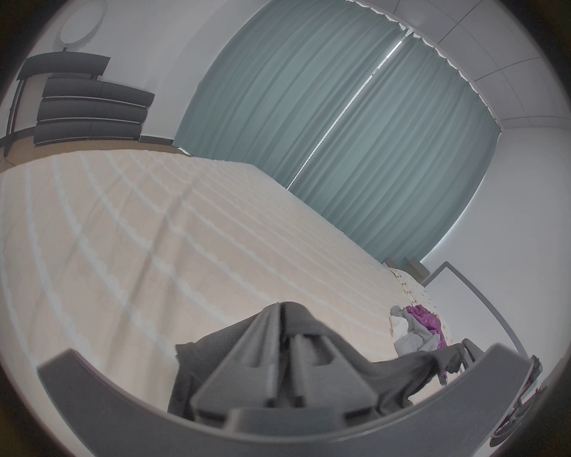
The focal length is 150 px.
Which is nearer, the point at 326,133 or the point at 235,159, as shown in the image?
the point at 326,133

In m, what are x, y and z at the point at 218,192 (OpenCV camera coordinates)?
(-0.210, -0.112, 0.458)

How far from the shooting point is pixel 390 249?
4.723ft

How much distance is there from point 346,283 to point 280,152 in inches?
50.29

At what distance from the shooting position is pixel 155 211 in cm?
23.8

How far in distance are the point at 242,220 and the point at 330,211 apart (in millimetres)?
1177

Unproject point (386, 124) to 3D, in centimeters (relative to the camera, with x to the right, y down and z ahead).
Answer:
(92.0, -94.4, 107.0)

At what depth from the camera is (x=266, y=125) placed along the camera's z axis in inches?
51.37

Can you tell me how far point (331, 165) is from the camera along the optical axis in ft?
4.296

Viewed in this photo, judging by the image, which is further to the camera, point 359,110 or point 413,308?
point 359,110

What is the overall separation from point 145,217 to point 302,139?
4.560ft

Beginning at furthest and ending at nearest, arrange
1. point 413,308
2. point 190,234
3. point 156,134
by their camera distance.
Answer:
point 156,134
point 413,308
point 190,234

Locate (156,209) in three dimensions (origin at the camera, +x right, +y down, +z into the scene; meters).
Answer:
(-0.249, -0.037, 0.245)

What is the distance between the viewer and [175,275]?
0.184 meters

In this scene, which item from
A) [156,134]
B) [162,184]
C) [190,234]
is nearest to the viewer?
[190,234]

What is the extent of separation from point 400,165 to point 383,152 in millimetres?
207

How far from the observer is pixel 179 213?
27.8 centimetres

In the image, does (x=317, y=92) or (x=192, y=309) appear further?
(x=317, y=92)

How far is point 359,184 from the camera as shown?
1.309 meters

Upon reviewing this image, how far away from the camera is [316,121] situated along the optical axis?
1.204m

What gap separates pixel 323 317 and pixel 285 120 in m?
1.535

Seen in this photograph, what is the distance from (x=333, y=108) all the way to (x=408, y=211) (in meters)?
1.209

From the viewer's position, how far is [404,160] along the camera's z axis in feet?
3.729
